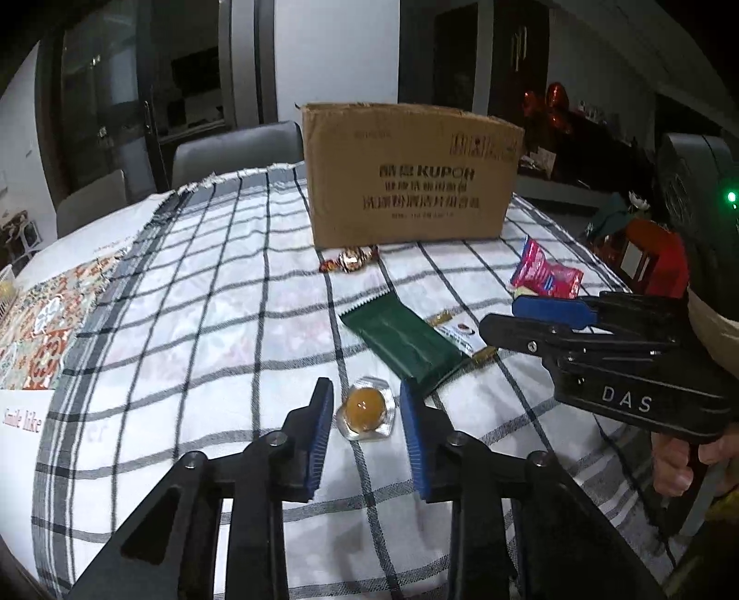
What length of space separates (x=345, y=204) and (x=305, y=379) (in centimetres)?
17.2

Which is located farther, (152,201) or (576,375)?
(152,201)

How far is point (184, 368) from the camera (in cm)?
18.8

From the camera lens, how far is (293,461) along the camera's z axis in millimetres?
72

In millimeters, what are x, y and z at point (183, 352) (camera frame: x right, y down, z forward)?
(-151, 32, 198)

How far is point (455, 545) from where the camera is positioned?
0.147 feet

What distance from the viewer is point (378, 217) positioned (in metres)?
0.28

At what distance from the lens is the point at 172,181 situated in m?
0.57

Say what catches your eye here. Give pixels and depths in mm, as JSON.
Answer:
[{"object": "round amber candy", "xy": [365, 409], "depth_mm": 158}, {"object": "checked cloth", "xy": [222, 323], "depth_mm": 223}]

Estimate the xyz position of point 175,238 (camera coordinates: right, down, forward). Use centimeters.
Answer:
(-28.8, -11.4, 34.8)

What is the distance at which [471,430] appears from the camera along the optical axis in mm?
159

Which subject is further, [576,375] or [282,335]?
[282,335]

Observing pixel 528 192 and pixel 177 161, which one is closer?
pixel 177 161

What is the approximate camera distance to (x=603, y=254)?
1.381 feet

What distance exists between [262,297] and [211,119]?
3.60 metres

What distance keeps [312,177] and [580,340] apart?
244 millimetres

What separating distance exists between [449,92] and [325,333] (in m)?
3.34

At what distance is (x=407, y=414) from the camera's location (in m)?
0.10
